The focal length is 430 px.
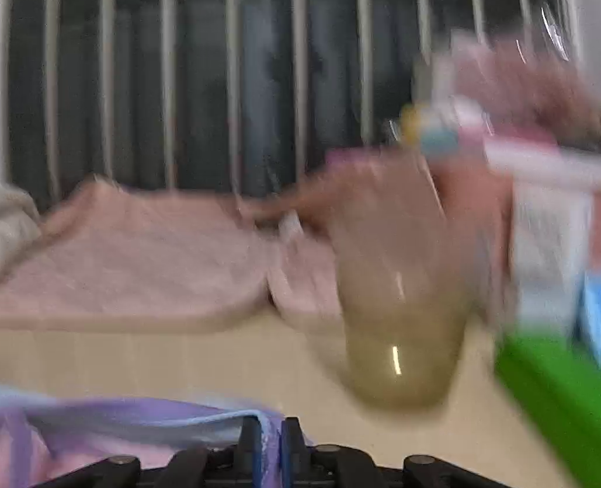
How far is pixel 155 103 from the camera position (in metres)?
0.87

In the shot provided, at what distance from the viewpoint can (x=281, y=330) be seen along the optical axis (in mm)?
331

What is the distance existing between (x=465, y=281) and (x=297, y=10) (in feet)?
2.61

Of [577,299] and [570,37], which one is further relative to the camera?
[570,37]

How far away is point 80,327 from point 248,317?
0.15 metres

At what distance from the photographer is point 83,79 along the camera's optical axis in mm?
841

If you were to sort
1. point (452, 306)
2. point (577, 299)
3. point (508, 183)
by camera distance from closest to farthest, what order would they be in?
point (452, 306)
point (577, 299)
point (508, 183)

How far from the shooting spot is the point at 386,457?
0.18 metres

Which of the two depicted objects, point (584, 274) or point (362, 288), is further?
point (584, 274)

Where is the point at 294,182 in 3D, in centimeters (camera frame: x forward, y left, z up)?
(90.1, 1.1, 12.8)

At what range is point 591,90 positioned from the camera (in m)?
0.46

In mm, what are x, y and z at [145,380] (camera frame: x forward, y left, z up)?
(253, 98, -84)

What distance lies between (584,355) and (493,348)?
0.278 ft

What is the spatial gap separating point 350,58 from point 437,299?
30.82 inches

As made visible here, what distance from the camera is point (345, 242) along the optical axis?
0.21 meters

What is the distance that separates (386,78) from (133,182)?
579 millimetres

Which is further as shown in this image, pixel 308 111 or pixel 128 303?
pixel 308 111

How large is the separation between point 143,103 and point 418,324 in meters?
0.85

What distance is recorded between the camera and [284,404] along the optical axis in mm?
228

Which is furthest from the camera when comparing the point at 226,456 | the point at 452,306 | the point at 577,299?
the point at 577,299

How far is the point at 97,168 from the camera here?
0.86 metres

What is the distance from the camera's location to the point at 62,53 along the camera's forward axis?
82.7cm

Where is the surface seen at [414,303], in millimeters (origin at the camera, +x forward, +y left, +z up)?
(199, -54, -27)
